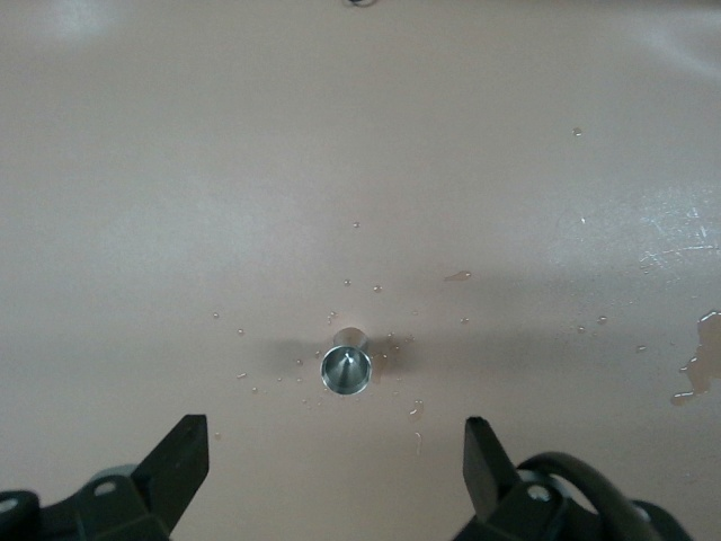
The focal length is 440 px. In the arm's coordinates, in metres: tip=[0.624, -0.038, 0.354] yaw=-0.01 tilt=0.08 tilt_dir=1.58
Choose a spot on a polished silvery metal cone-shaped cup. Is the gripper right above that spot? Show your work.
Polished silvery metal cone-shaped cup: at (346, 369)
Going straight down, the gripper lands at: (356, 325)
Gap right in the image ≈ -0.008 m
Gap up in the image ≈ -0.028 m
Image right, in the arm's axes = (cos(yaw), sin(yaw)) = (cos(-0.01), sin(-0.01)) = (1.000, -0.010)
Image up, in the arm's axes = (-sin(yaw), cos(yaw)) = (0.010, 1.000)
Move = gap right × image right + gap up × image up = -0.008 × (1.000, -0.010) + (-0.028) × (0.010, 1.000) = (-0.008, -0.028) m
Target = tip + move = (0.624, -0.038) + (-0.008, -0.028) = (0.616, -0.066) m
Length of the move = √((-0.008)² + (-0.028)²) = 0.029 m
Lined up (within 0.02 m)? 0.029 ≥ 0.02, so no
